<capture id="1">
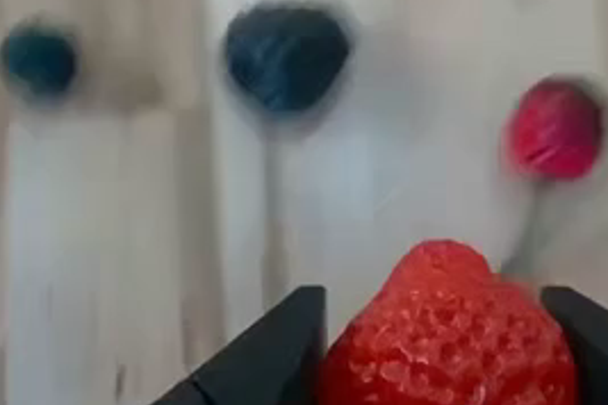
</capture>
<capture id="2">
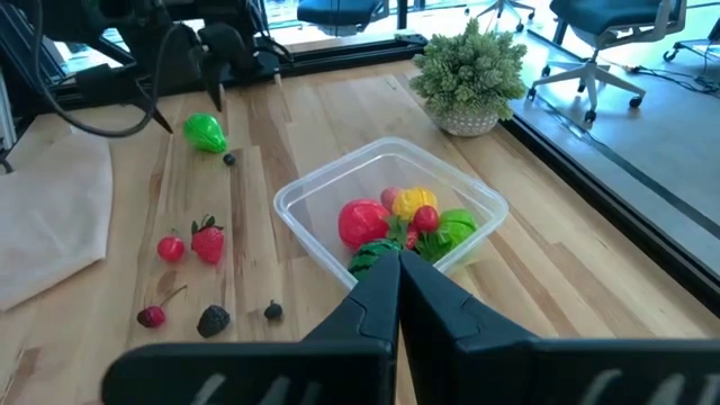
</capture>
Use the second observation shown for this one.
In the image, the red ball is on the left.
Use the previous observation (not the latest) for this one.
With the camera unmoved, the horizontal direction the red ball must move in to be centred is left.
